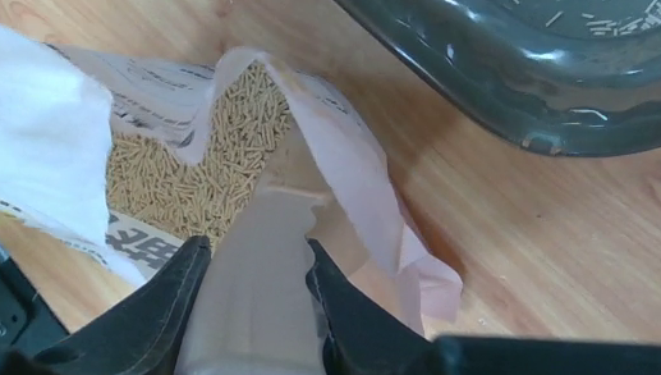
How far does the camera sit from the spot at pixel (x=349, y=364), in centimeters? Maybe 6.6 centimeters.
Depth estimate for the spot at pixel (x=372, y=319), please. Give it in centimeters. Depth: 9.1 centimeters.
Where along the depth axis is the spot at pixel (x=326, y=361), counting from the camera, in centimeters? Estimated at 7.6 centimeters.
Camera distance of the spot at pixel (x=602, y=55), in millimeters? Looks like 166 millimeters.
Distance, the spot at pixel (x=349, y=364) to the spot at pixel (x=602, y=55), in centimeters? 13.7 centimeters or so.
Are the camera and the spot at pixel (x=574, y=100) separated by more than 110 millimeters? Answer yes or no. yes
